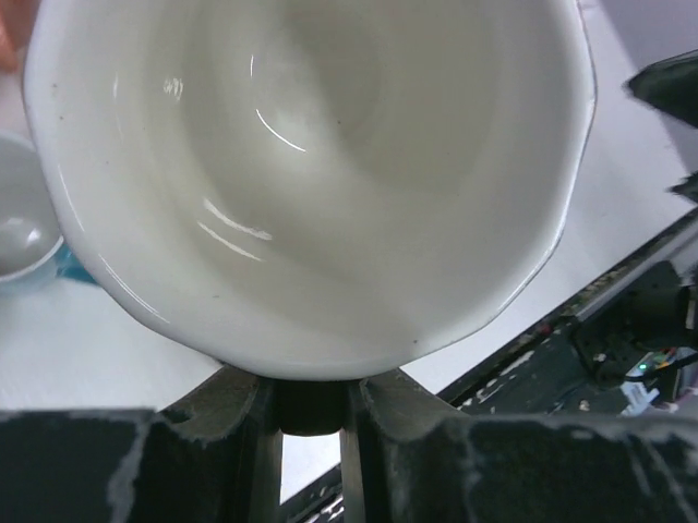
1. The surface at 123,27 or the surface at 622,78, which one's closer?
surface at 123,27
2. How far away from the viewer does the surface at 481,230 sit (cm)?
8.8
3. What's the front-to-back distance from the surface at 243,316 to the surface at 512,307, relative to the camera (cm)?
40.0
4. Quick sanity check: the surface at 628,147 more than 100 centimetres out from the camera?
No.
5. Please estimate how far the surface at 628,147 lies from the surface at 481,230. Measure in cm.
64.0
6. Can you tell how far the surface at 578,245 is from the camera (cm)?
54.3
